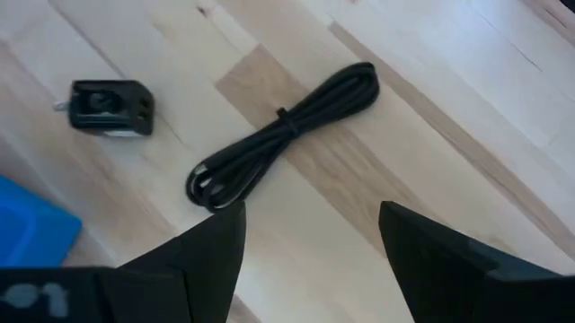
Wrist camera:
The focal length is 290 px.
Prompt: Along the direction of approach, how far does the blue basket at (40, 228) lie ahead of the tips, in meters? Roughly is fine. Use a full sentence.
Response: Measured along the approach axis, the fingertips are short of the blue basket at (40, 228) by 0.03 m.

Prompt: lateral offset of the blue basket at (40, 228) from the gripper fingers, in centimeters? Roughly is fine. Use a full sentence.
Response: With respect to the gripper tips, the lateral displacement of the blue basket at (40, 228) is 14 cm left.

